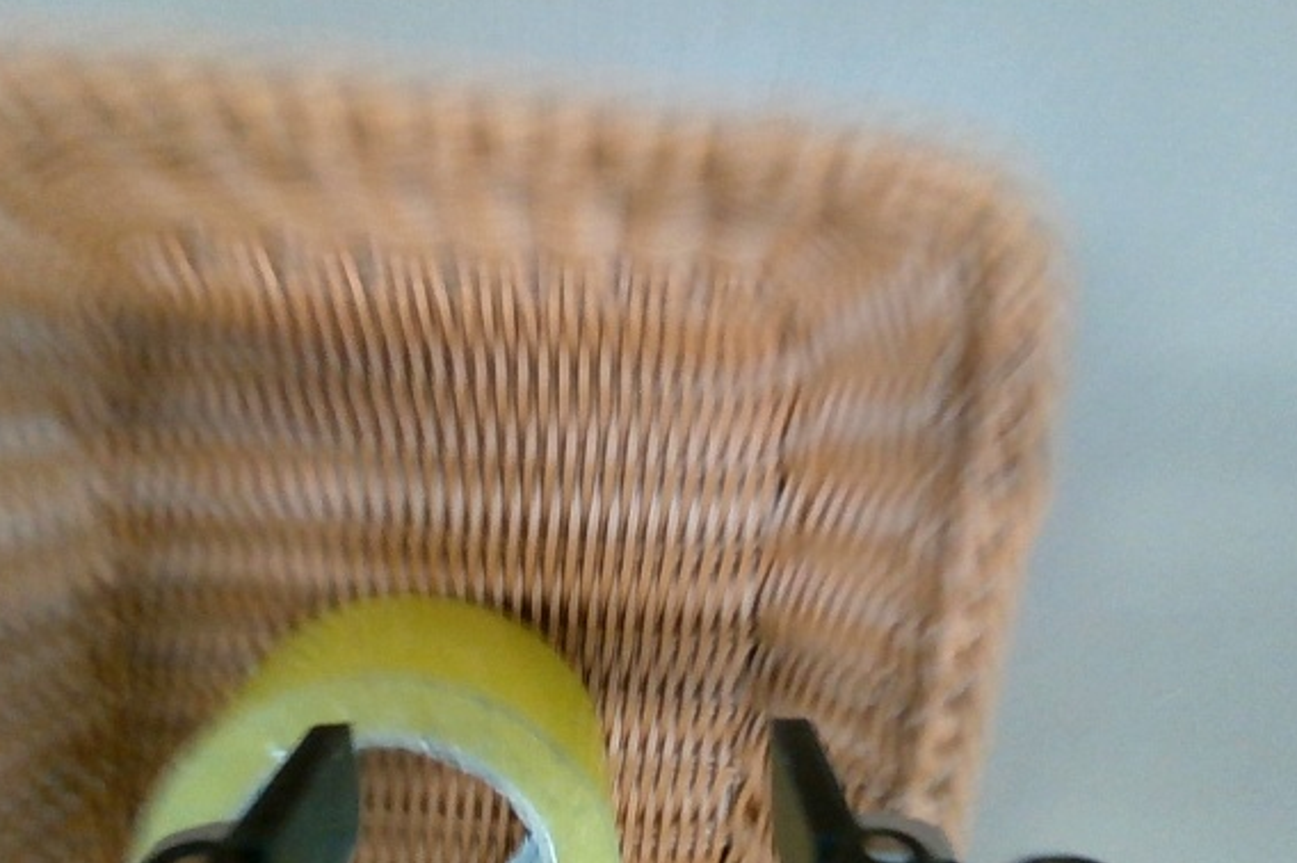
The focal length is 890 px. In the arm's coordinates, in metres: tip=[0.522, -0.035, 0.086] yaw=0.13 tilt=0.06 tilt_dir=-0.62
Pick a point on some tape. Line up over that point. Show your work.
Tape: at (444, 679)
Going straight down, the gripper lands at: (565, 598)
Error right in the image ≈ -0.026 m
Error up in the image ≈ 0.000 m
Image right, in the arm's axes = (cos(yaw), sin(yaw)) = (cos(0.13), sin(0.13)) = (0.992, 0.130)
Image up, in the arm's axes = (-sin(yaw), cos(yaw)) = (-0.130, 0.992)
Move = error right · image right + error up · image up = -0.026 · (0.992, 0.130) + 0.000 · (-0.130, 0.992) = (-0.026, -0.003) m
New position = tip + move = (0.522, -0.035) + (-0.026, -0.003) = (0.496, -0.038) m
Length of the move = √((-0.026)² + (-0.003)²) = 0.026 m
Lined up to begin with (within 0.02 m)? 0.026 ≥ 0.02, so no
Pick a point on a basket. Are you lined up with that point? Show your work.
Basket: at (261, 345)
Going straight down, the gripper lands at: (565, 598)
Error right in the image ≈ -0.077 m
Error up in the image ≈ 0.072 m
Image right, in the arm's axes = (cos(yaw), sin(yaw)) = (cos(0.13), sin(0.13)) = (0.992, 0.130)
Image up, in the arm's axes = (-sin(yaw), cos(yaw)) = (-0.130, 0.992)
Move = error right · image right + error up · image up = -0.077 · (0.992, 0.130) + 0.072 · (-0.130, 0.992) = (-0.086, 0.061) m
New position = tip + move = (0.522, -0.035) + (-0.086, 0.061) = (0.436, 0.026) m
Length of the move = √((-0.086)² + 0.061²) = 0.105 m
Lined up (within 0.02 m)? 0.105 ≥ 0.02, so no
